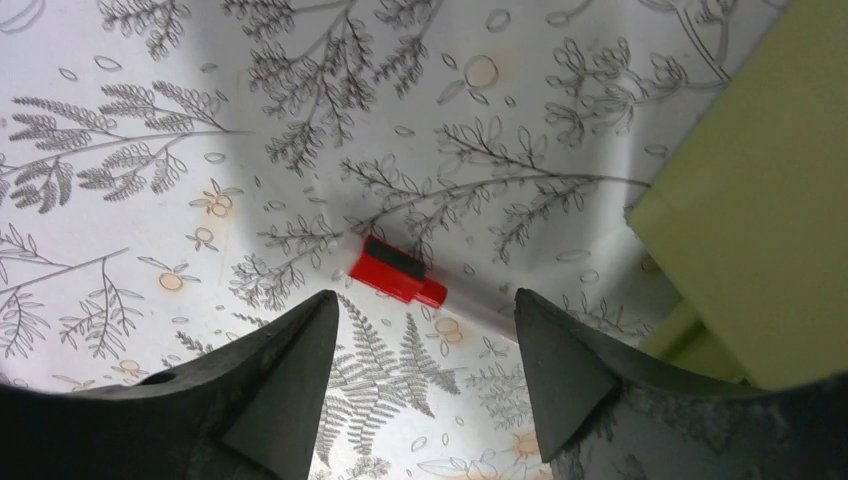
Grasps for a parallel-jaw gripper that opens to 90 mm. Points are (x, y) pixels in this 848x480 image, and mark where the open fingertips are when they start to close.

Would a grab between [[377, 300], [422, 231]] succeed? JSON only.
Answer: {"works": true}

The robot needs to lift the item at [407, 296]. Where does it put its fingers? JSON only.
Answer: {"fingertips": [[379, 303], [430, 233]]}

